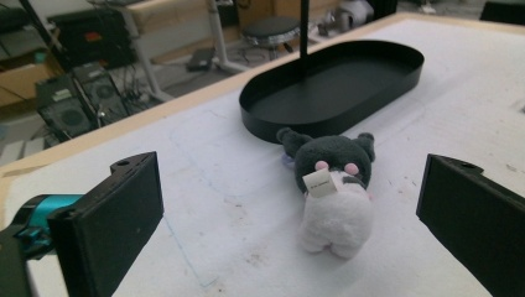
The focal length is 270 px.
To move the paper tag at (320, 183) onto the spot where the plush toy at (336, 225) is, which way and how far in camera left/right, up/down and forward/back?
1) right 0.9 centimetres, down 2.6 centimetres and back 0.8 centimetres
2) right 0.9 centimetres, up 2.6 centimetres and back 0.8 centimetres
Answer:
1
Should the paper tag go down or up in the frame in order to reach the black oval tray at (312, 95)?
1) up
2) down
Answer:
1
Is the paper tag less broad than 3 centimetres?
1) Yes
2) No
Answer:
1
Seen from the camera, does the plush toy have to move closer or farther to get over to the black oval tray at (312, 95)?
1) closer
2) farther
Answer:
2
